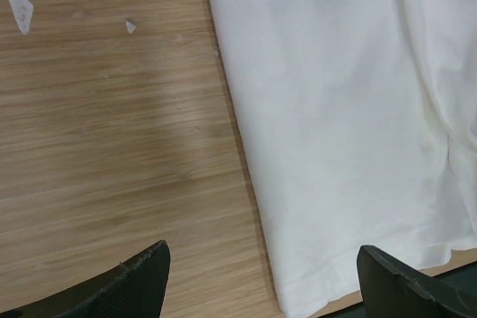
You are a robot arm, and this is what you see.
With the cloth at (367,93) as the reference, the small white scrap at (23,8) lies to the left in the picture.
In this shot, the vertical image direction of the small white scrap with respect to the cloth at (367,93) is up.
